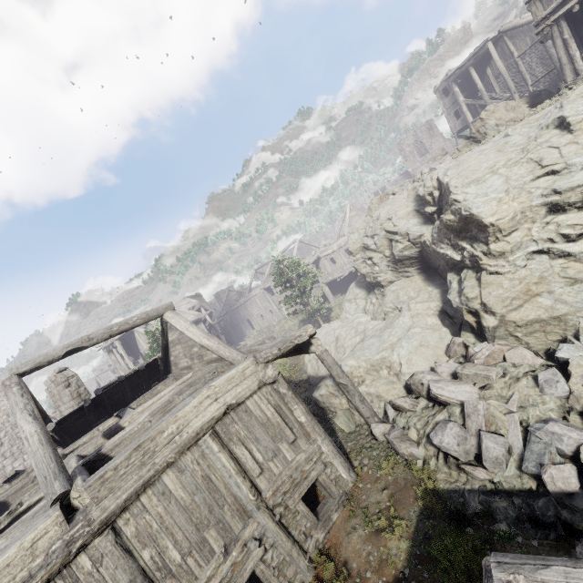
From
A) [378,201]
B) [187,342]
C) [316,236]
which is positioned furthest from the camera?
[316,236]

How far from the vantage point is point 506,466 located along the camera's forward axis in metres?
6.20

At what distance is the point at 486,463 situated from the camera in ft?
20.5

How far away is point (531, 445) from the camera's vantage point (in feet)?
19.8

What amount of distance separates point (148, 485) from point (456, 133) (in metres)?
42.4

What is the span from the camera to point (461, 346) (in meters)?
10.0

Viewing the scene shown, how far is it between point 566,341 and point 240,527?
947 cm

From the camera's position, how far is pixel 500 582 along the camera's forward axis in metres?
2.59

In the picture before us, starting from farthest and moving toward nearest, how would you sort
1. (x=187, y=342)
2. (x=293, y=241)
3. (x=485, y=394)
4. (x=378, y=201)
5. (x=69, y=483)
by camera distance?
(x=293, y=241) > (x=378, y=201) > (x=187, y=342) > (x=485, y=394) > (x=69, y=483)

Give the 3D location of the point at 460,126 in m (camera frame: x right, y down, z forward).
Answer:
(19.31, -18.89, 33.31)

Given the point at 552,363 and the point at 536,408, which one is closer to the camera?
the point at 536,408

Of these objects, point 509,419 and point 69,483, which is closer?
point 69,483

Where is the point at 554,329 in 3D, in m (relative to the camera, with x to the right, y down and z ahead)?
(7.06, 1.02, 7.83)

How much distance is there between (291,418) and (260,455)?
1259mm

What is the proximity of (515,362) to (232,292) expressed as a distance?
52046 millimetres

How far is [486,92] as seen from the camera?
3134 centimetres

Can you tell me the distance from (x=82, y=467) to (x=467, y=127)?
4516cm

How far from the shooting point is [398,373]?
10836 millimetres

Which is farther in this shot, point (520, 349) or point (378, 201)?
point (378, 201)

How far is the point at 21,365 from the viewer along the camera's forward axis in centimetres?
877

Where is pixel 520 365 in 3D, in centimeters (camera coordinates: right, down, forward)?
(610, 198, 777)

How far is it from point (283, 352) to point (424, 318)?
275 inches

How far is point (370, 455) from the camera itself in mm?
9289
